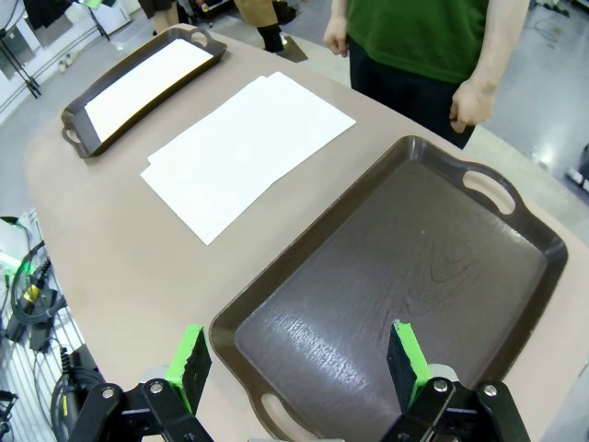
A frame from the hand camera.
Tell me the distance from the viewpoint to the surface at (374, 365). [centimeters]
33.6 centimeters
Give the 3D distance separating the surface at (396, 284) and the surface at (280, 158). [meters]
0.253 meters
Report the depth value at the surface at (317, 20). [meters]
2.266 meters
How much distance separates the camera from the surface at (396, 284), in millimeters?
373 millimeters
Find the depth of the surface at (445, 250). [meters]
0.381 meters
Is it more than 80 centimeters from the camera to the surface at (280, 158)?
Nope
